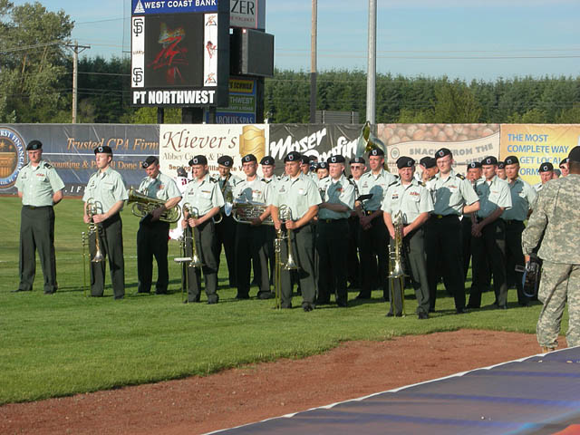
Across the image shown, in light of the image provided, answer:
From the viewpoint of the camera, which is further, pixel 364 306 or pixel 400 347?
pixel 364 306

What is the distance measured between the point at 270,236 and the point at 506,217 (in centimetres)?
357

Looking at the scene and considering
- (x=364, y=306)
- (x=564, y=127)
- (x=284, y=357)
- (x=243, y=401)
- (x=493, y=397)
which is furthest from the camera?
(x=564, y=127)

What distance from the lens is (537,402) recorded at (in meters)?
3.52

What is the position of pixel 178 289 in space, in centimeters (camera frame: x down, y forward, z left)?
(118, 1437, 183)

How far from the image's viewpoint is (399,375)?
832 centimetres

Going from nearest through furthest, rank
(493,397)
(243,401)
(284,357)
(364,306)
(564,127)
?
(493,397), (243,401), (284,357), (364,306), (564,127)

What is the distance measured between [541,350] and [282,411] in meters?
3.32

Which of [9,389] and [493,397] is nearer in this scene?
[493,397]

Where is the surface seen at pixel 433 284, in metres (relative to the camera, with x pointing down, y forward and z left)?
(0.92, 12.05, -1.97)

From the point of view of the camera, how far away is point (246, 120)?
1244 inches

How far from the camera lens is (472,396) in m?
3.70

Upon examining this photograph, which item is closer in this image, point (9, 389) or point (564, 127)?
point (9, 389)

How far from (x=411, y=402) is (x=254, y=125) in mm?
25586

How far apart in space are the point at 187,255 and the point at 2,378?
5.22 metres

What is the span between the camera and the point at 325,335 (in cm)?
1008

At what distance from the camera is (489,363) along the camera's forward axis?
8.75 metres

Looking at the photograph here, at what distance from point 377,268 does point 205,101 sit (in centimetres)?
1442

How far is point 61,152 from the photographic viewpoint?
1318 inches

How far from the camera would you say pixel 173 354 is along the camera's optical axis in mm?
8969

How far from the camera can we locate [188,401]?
7340 millimetres

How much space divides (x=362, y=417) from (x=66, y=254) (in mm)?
16891

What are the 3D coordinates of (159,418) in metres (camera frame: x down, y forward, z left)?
(1.57, 6.84, 1.02)
